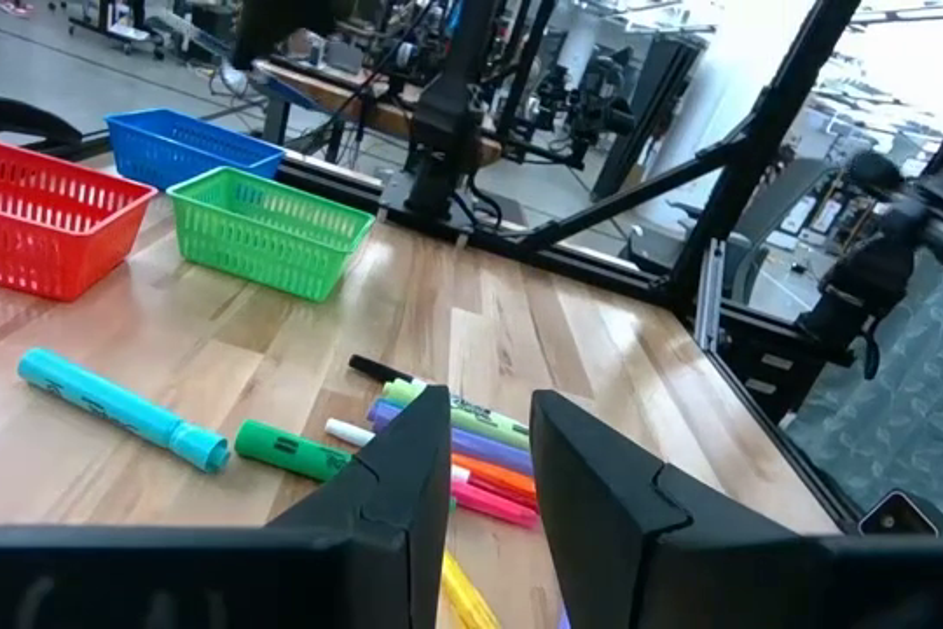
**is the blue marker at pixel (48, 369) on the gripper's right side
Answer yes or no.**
no

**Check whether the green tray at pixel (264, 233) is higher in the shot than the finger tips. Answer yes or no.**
yes

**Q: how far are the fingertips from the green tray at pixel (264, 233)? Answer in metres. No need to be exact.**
0.39m

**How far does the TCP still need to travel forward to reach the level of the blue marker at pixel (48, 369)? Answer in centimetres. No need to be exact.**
18cm

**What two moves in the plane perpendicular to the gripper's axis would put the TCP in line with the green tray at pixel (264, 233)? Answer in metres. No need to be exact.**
left: 0.16m, then down: 0.03m

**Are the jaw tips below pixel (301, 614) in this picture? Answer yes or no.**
no

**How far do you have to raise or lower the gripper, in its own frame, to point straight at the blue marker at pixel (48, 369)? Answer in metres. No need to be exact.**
down: 0.07m

